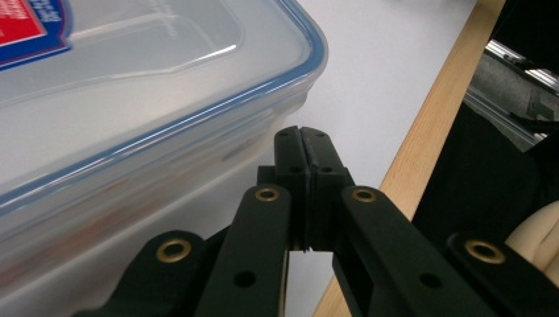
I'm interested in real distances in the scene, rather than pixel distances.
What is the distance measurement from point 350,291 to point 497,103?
1425mm

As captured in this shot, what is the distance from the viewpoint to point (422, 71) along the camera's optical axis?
0.225 m

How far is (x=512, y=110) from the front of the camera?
116.5 cm

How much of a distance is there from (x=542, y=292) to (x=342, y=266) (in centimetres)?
4.1

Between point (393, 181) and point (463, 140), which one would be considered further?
point (463, 140)

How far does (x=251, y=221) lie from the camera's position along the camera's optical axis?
6.8 centimetres

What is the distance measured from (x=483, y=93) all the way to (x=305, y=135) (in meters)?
1.367

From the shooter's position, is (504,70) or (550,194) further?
(504,70)

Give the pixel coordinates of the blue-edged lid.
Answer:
(198, 99)

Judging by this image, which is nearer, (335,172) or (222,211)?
(335,172)

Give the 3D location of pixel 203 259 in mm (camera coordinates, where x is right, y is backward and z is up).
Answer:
(-16, -61, -21)

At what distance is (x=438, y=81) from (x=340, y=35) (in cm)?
8.7

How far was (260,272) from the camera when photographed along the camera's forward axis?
0.054 metres

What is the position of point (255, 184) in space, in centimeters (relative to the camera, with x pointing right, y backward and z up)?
(-1.3, -15.1, -1.3)

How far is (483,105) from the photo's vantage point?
1.143m

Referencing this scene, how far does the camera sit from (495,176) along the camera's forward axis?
0.316 m

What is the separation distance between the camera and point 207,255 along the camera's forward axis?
6.3cm

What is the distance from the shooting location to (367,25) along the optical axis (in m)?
0.234
